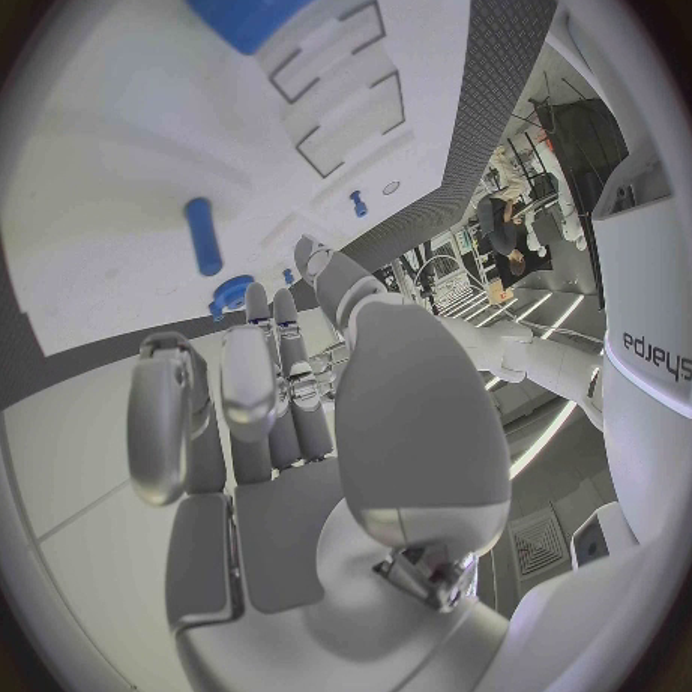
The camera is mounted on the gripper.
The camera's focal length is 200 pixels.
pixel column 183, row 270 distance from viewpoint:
5.9 inches
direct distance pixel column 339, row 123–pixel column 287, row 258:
6.8 inches
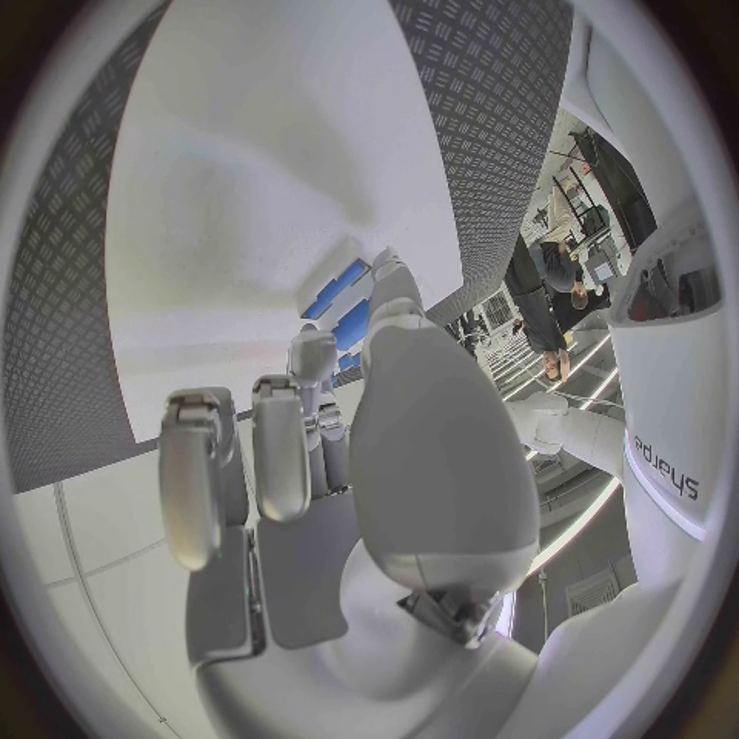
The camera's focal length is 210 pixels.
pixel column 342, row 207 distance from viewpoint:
3.7 inches
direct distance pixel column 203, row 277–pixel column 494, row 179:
8.2 inches
